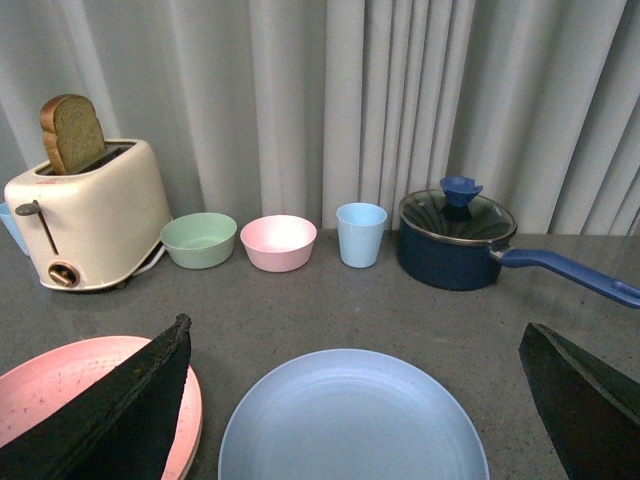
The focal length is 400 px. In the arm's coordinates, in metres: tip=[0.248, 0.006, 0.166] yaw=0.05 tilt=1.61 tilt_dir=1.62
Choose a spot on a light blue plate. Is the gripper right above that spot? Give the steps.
Light blue plate: pixel (352, 419)
Where the gripper would land: below the picture
Error right in the picture ≈ 0.015 m
Error up in the picture ≈ 0.181 m
Picture right, in the arm's axes = (cos(yaw), sin(yaw)) = (cos(0.05), sin(0.05)) = (0.999, 0.050)
Picture up, in the arm's axes = (-sin(yaw), cos(yaw)) = (-0.050, 0.999)
Move = error right × picture right + error up × picture up = 0.015 × (0.999, 0.050) + 0.181 × (-0.050, 0.999) = (0.006, 0.182) m
New position = tip + move = (0.248, 0.006) + (0.006, 0.182) = (0.254, 0.188) m
Distance to move = √(0.006² + 0.182²) = 0.182 m
Lined up (within 0.02 m)? 0.182 ≥ 0.02, so no
